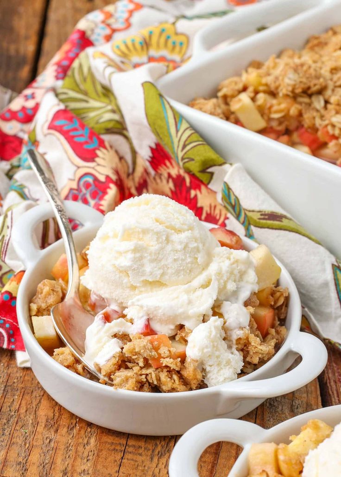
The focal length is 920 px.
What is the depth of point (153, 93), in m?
0.554
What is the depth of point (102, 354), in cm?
43.5
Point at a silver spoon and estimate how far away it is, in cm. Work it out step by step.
Pixel: (71, 305)
Endpoints: (38, 153), (97, 378)
Span in pixels = √((97 − 38)² + (378 − 153)²) = 233 px
True span ≈ 11.8 cm
Depth = focal length × true span / span in pixels = 920 × 11.8 / 233 = 46.6 cm
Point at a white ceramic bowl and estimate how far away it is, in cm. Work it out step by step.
Pixel: (153, 403)
Endpoints: (17, 303), (289, 392)
Span in pixels = √((289 − 17)² + (392 − 303)²) = 286 px
True span ≈ 13.3 cm
Depth = focal length × true span / span in pixels = 920 × 13.3 / 286 = 42.8 cm
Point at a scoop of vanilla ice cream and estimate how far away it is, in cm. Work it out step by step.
Pixel: (164, 266)
Endpoints: (91, 242), (256, 290)
Span in pixels = √((256 − 91)² + (290 − 242)²) = 172 px
True span ≈ 8.4 cm
Depth = focal length × true span / span in pixels = 920 × 8.4 / 172 = 44.9 cm
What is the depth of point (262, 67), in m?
0.598
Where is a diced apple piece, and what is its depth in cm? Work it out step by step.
Pixel: (265, 266)
Endpoints: (260, 245), (269, 285)
Span in pixels = √((269 − 260)² + (285 − 245)²) = 41 px
True span ≈ 2.1 cm
Depth = focal length × true span / span in pixels = 920 × 2.1 / 41 = 47.1 cm
